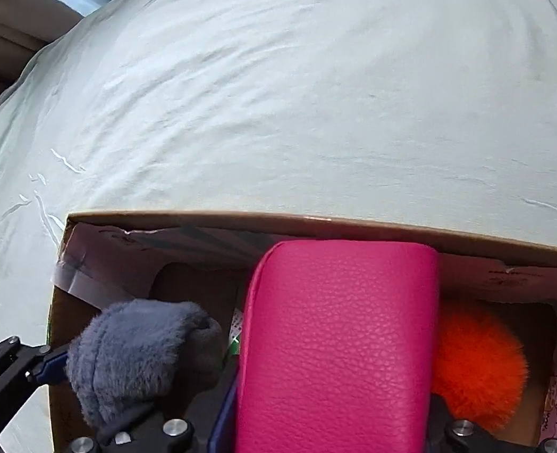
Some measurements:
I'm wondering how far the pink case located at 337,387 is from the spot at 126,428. 10.0 centimeters
